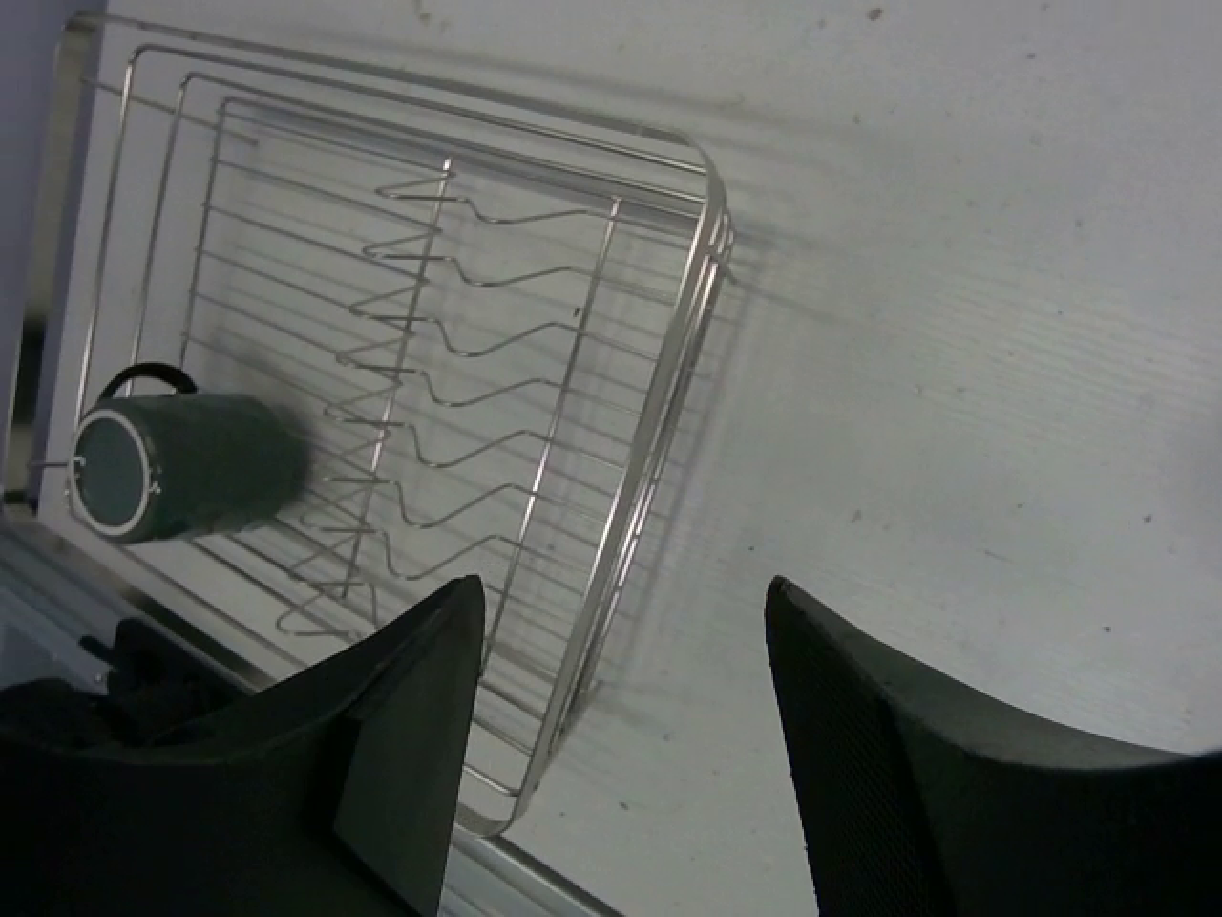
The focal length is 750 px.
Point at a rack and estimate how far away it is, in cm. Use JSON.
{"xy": [461, 276], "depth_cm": 44.4}
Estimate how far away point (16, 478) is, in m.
0.619
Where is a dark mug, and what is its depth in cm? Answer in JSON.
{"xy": [184, 463], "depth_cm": 41.4}
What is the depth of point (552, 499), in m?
0.429
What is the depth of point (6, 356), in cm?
62.2
